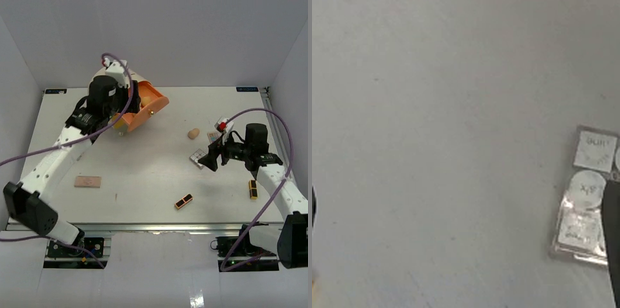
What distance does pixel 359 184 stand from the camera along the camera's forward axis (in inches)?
12.00

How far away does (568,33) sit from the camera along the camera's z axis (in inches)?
11.83

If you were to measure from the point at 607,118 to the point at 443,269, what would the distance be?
0.116 metres

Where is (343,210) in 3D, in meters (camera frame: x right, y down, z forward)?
(-0.067, 0.030, 0.303)

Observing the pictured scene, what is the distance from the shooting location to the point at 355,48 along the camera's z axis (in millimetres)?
322

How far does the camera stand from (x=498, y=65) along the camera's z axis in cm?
30.4

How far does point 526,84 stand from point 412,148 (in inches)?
2.80

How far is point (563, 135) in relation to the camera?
0.289m

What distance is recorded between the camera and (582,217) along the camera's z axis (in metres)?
0.274

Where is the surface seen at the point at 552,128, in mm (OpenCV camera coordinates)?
(46, -14, 291)

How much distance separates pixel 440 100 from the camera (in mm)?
306

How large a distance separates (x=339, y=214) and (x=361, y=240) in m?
0.019

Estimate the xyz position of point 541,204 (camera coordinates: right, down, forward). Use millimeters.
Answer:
(39, 26, 284)

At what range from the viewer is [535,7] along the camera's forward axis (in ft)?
1.008

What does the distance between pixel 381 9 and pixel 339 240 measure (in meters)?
0.135

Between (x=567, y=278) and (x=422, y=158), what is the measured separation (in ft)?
0.324

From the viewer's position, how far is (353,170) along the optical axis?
1.006ft

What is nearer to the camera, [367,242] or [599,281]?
[599,281]

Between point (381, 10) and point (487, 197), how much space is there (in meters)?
0.128
